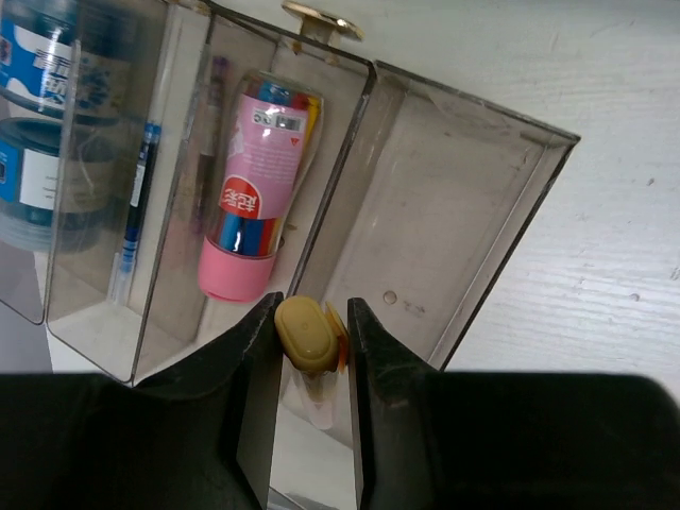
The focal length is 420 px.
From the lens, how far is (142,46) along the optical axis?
10.18 inches

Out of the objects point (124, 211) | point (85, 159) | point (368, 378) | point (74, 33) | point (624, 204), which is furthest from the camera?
point (124, 211)

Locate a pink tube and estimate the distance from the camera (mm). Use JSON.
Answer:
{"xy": [255, 202], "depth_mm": 219}

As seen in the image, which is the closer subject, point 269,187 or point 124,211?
point 269,187

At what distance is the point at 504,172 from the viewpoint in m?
0.210

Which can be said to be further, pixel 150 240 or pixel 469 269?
pixel 150 240

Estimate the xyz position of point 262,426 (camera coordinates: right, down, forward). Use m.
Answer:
(-0.017, 0.041, 0.101)

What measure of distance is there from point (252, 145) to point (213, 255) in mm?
67

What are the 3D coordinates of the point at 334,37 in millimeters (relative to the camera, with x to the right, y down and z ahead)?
(1, -102, 191)

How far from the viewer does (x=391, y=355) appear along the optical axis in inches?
3.59

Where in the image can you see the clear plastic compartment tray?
(446, 202)

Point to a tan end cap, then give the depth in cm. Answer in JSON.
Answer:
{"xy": [303, 333], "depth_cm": 12.2}

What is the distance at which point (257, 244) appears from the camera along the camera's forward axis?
232mm

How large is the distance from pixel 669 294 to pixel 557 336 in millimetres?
53

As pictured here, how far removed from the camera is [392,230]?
23.9 cm

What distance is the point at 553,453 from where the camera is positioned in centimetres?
3.1

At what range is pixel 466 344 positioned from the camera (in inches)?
9.41

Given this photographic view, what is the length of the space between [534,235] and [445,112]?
0.078 meters

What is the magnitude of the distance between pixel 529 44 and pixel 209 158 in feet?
0.599

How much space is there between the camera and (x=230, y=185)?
0.220 metres
